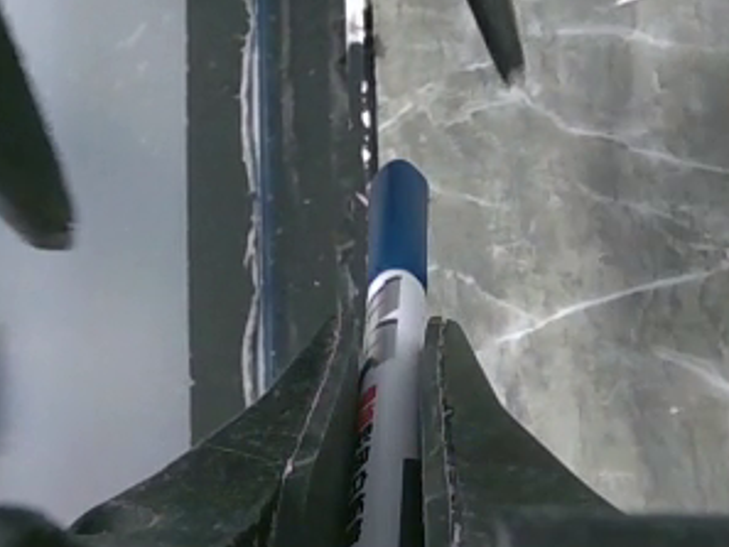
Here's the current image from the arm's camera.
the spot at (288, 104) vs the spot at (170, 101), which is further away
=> spot at (170, 101)
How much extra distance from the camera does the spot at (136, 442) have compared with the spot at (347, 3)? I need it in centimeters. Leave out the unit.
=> 9.2
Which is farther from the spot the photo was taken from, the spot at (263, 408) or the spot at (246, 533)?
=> spot at (263, 408)
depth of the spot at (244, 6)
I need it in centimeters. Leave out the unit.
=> 40.1
